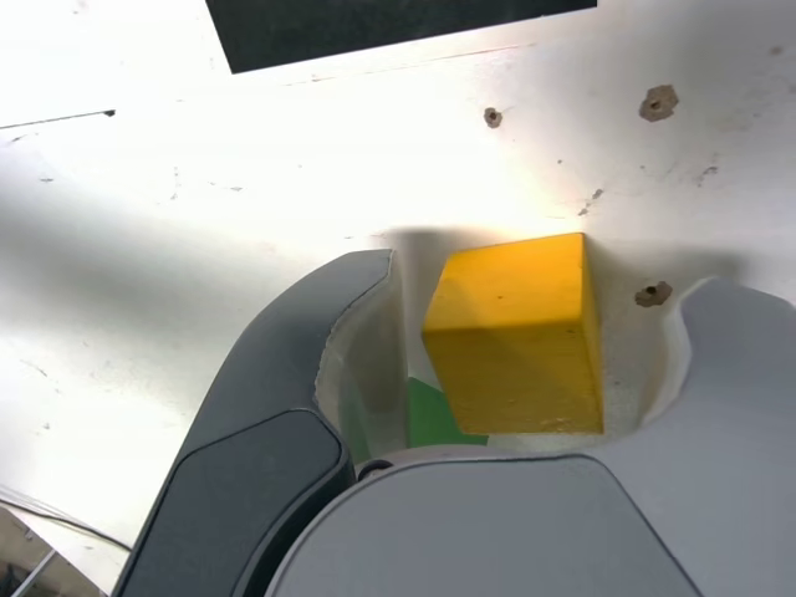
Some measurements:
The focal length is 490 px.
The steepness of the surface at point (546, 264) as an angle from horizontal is 86°.
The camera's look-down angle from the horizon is 49°.
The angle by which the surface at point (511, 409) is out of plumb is 89°.
